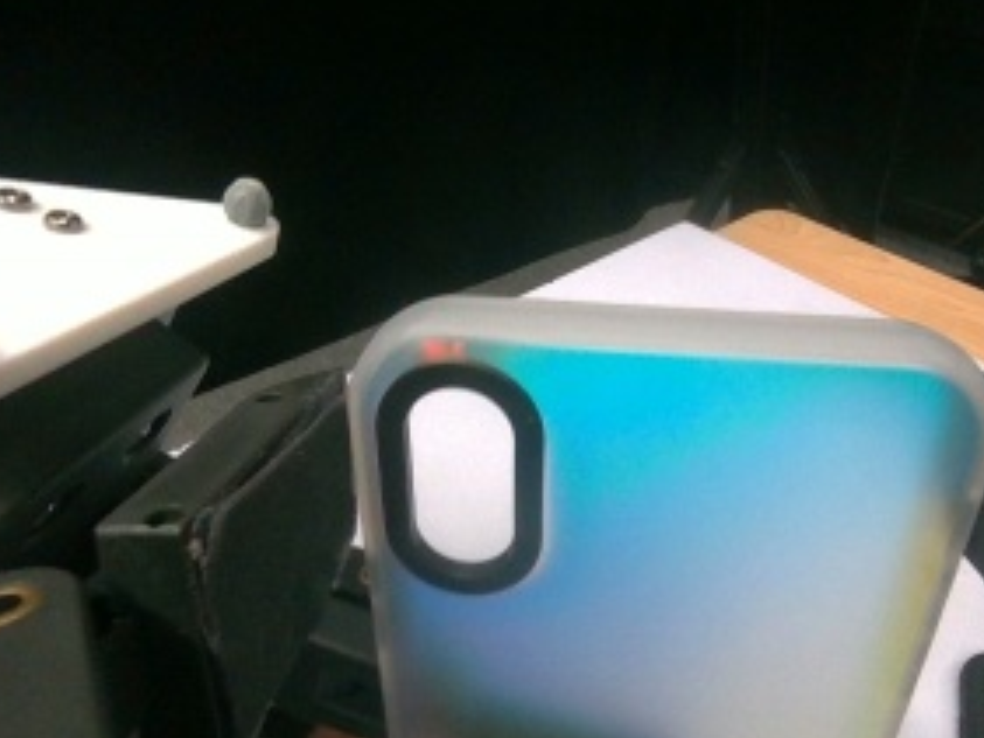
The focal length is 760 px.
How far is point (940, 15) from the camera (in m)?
1.305
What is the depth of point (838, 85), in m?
1.405
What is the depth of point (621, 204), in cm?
154.5
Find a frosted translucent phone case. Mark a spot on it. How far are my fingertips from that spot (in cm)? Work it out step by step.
Where the fingertips would meet: at (633, 416), depth ≈ 11.2 cm
Frosted translucent phone case: at (681, 645), depth ≈ 8.4 cm
Ahead = object depth − fingertip depth = 8.4 − 11.2 = -2.8 cm
Right of the fingertips ≈ 0.3 cm
Down from the fingertips ≈ 2.4 cm
Distance = √(ahead² + right² + down²) = √((-2.8)² + 0.3² + 2.4²) = 3.7 cm
